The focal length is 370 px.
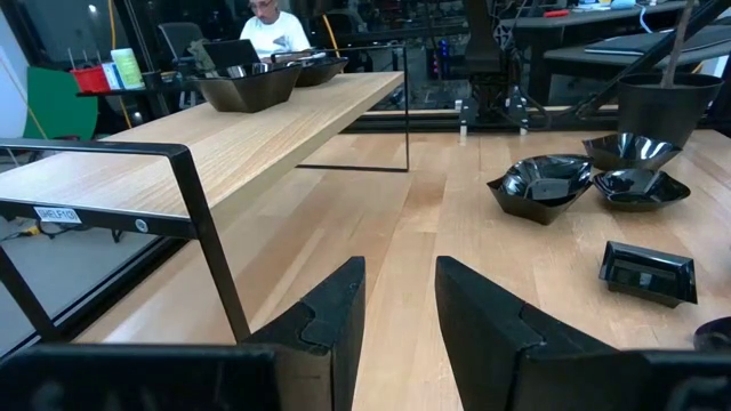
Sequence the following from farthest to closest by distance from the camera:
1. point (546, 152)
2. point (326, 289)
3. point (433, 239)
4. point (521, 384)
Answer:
point (546, 152) > point (433, 239) > point (326, 289) > point (521, 384)

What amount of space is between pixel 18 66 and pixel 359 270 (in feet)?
12.35

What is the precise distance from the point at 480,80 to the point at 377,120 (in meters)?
0.23

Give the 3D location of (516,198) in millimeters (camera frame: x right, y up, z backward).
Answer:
(159, 12, -399)

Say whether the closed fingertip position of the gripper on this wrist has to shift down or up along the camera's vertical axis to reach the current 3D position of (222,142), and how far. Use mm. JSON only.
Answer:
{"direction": "up", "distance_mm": 70}

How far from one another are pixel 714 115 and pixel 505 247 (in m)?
0.55

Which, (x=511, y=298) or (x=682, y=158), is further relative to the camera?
(x=682, y=158)

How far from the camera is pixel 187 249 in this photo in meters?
0.42

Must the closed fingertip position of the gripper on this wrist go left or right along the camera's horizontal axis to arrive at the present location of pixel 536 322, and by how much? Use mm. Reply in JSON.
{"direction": "right", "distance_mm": 21}

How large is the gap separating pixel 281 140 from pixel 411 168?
33.6 centimetres

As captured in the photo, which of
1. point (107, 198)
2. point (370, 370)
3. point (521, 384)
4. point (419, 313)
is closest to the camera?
point (521, 384)

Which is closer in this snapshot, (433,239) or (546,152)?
(433,239)

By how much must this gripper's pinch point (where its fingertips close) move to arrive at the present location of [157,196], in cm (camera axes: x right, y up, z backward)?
(-12.3, 2.5, -8.5)

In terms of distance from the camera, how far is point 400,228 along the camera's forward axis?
0.42 meters

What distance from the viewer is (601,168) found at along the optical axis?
20.07 inches

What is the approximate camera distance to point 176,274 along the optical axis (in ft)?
1.25

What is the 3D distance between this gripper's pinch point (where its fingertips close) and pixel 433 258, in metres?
0.26

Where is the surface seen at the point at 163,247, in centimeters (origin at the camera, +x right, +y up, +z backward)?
(-23.6, -4.4, -42.3)

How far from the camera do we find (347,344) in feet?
0.23

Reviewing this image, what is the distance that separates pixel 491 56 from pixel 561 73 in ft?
2.04

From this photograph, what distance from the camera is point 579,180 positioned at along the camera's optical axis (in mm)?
397

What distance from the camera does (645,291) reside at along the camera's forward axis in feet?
0.93

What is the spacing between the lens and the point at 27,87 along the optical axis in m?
2.68

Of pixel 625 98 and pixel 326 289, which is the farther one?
pixel 625 98

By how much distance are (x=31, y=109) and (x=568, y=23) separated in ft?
11.46

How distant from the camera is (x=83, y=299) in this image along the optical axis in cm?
34.2

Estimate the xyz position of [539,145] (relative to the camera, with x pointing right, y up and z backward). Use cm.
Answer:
(28.7, 10.7, -62.1)
